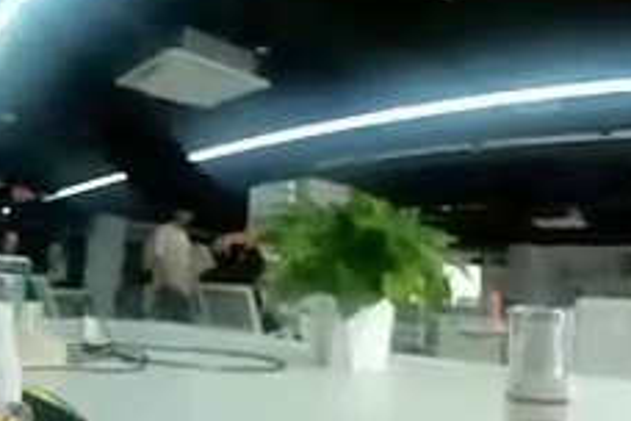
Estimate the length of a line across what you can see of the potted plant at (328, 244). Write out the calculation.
Real size ≈ 24.2 cm
Endpoints: (292, 209), (394, 307)
Apparent size = sqrt((394 - 292)^2 + (307 - 209)^2) = 141 px
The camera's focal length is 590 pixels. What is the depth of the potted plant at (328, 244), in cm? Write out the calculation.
Distance from the camera = focal length * real size / apparent size = 590 * 24.2 / 141 = 101.3 cm
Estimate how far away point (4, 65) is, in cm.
364.8
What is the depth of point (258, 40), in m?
3.668
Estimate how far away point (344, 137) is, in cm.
502.3
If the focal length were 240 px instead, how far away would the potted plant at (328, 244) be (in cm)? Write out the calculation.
Distance from the camera = focal length * real size / apparent size = 240 * 24.2 / 141 = 41.2 cm
